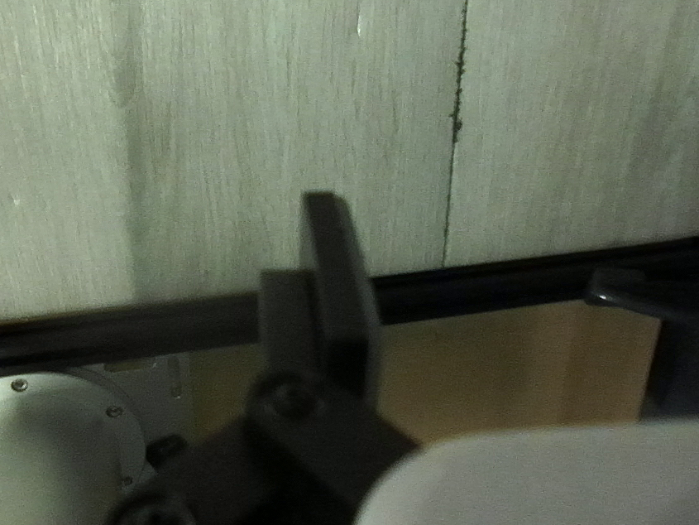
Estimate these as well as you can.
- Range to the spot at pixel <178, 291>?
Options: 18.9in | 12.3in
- 18.9in
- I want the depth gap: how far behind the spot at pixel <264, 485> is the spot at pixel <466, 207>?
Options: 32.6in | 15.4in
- 15.4in
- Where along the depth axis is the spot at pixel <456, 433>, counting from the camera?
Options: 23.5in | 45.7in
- 23.5in
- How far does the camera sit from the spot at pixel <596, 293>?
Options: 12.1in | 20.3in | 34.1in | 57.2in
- 20.3in
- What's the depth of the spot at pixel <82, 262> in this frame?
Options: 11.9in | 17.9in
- 17.9in
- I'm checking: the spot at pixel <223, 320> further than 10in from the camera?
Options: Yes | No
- Yes
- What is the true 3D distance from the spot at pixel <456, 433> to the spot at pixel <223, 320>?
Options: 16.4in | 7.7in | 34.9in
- 7.7in
